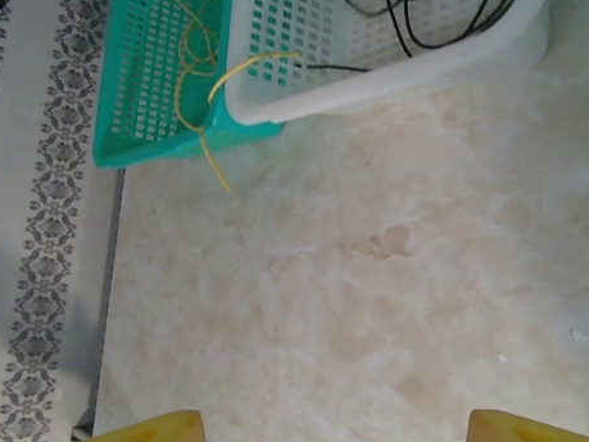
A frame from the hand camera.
Camera-to-point (409, 312) range? Answer in inches.
Answer: around 15.1 inches
Taking depth into account, what's the distance between point (409, 312) and point (486, 176)? Answer in inches.
Answer: around 4.6 inches
Point (217, 114) from point (276, 98), distance? Answer in inches.
Answer: around 2.0 inches
checking depth order, point (480, 7) or point (95, 221) nearer the camera?
Answer: point (480, 7)
What distance separates point (486, 176) from the camera? Answer in inches.
Answer: around 14.0 inches
